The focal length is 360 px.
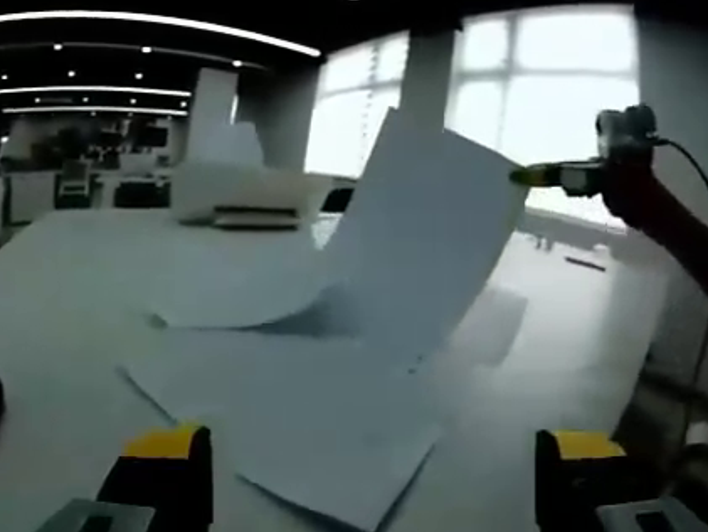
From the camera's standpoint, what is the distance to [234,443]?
0.563 feet

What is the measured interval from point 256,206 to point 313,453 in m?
0.831

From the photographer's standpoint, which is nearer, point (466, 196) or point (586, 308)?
point (466, 196)

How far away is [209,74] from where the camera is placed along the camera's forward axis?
488.4 cm

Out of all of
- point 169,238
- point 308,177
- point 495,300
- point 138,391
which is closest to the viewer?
point 138,391

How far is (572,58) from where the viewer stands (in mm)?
1989

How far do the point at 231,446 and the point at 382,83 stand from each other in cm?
414.3

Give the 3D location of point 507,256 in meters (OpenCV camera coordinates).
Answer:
(0.445, -0.027, 0.967)

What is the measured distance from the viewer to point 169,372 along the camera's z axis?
222mm

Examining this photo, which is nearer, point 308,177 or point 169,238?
point 169,238

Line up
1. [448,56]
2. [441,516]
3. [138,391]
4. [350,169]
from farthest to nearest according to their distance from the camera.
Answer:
[350,169] > [448,56] > [138,391] > [441,516]

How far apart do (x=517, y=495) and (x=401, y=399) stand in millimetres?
111

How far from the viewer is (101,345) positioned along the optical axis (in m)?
0.230

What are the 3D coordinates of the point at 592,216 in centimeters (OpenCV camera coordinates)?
(163.4, -34.5, 201.9)

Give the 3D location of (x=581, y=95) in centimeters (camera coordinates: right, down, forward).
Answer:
(165.8, -126.7, 199.5)

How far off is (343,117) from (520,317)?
426.4cm

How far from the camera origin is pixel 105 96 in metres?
4.265

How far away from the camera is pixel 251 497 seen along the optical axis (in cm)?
13.7

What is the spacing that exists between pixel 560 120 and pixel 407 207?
2.504 m

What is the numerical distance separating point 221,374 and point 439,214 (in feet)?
0.959

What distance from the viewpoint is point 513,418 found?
22.3cm

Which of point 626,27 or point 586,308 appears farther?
point 626,27

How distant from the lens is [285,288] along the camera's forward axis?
0.449m
